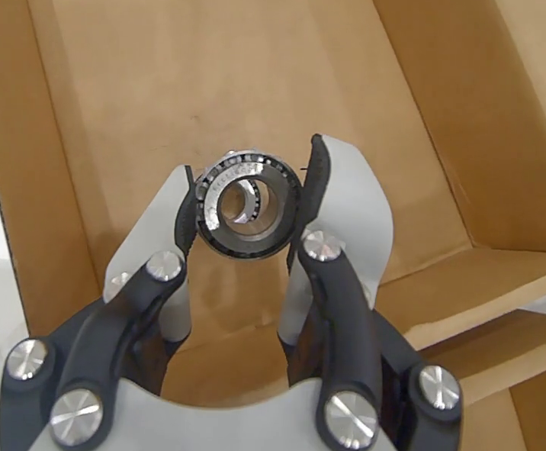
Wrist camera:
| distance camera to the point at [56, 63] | 180 mm. |
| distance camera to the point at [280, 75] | 197 mm. |
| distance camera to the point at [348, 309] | 78 mm. |
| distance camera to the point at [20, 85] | 151 mm. |
